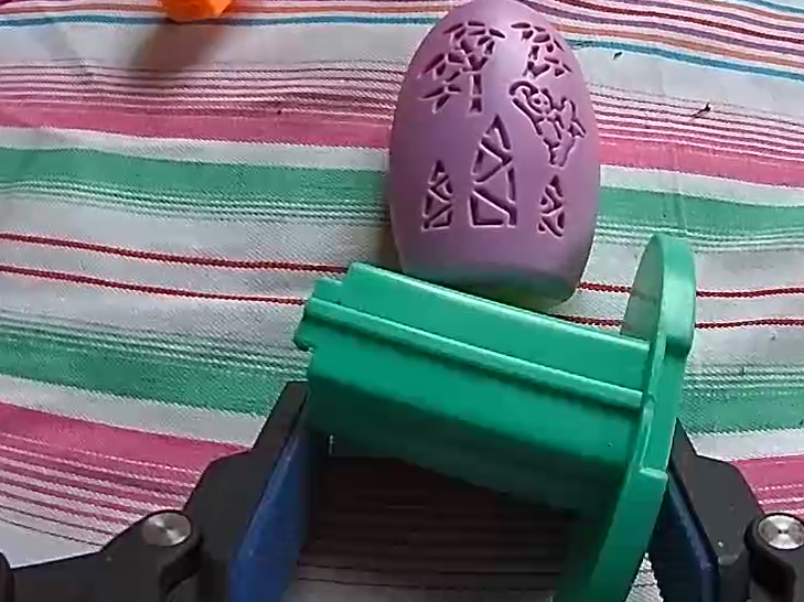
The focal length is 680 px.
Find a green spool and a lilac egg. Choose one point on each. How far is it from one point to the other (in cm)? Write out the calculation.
Green spool: at (484, 393), depth ≈ 9.7 cm
Lilac egg: at (490, 133), depth ≈ 12.7 cm
Offset in the image plane ≈ 4.1 cm
Depth offset = 12.7 - 9.7 = 3.0 cm
Distance = sqrt(offset in the image plane^2 + depth offset^2) = sqrt(4.1^2 + 3.0^2) = 5.1 cm
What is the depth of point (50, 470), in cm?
10.9
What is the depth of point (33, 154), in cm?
14.4
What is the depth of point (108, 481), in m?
0.110
